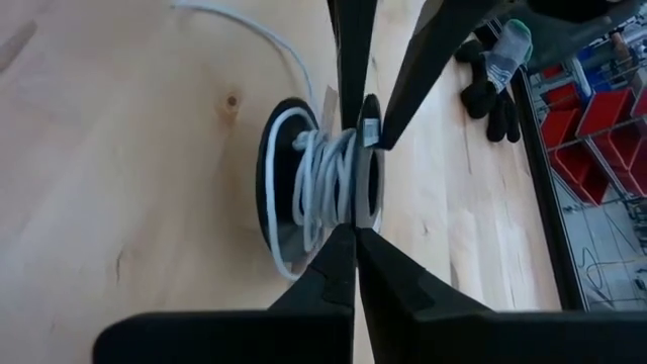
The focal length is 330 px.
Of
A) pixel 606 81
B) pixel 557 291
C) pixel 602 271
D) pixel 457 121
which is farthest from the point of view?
pixel 602 271

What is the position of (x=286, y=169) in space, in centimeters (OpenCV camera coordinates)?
(-1.4, -0.5, 11.7)

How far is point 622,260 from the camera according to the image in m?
3.164

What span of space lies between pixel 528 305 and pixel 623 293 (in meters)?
3.822

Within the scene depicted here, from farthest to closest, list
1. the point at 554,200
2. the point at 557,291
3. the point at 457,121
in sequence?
the point at 554,200, the point at 557,291, the point at 457,121

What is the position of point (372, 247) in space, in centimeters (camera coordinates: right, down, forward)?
(1.3, 1.7, 8.7)

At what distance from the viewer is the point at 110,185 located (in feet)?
0.353

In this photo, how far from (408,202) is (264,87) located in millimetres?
121

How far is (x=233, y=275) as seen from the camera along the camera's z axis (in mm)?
125

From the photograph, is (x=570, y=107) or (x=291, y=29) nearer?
(x=291, y=29)

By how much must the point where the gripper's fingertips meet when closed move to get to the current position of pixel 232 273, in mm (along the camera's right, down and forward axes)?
(-46, 16, 16)

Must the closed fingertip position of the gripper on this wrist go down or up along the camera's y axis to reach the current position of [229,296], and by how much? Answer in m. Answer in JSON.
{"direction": "down", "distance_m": 0.024}

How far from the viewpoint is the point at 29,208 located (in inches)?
3.63

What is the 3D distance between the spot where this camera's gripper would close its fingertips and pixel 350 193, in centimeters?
1.6

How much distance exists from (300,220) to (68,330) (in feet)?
0.239

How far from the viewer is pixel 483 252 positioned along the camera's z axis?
0.273m

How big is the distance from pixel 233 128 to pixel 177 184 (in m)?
0.038

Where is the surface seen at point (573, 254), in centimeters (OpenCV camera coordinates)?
(29.0, 8.2, 37.7)

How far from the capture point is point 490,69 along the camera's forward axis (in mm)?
429

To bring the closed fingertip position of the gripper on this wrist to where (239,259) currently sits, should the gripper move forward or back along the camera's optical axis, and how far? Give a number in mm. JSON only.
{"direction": "forward", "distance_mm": 20}

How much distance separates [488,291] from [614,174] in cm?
317.2

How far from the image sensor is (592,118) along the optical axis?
2.363 m

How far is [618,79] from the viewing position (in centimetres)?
243.2

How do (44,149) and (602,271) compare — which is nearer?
(44,149)

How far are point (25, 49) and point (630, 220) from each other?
181.57 inches

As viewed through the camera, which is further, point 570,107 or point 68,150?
point 570,107

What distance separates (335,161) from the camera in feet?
0.376
